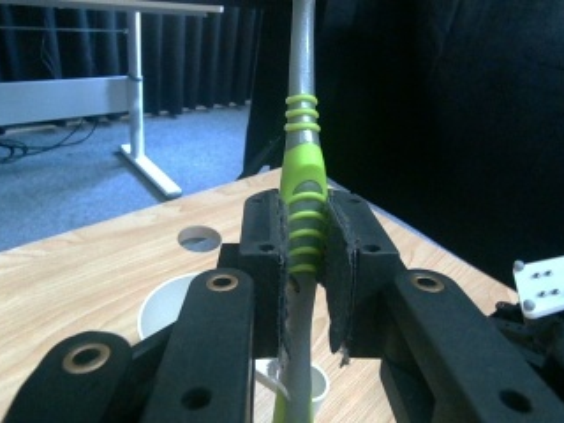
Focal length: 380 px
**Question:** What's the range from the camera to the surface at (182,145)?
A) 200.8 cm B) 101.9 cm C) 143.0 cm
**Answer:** A

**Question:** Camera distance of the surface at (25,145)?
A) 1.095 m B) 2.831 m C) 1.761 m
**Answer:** C

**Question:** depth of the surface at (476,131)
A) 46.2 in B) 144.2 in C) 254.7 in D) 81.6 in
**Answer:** A

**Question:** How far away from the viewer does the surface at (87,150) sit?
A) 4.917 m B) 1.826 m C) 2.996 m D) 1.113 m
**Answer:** B

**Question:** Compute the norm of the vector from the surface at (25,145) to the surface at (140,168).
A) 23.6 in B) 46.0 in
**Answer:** A

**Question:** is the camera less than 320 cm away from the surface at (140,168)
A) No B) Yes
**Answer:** B

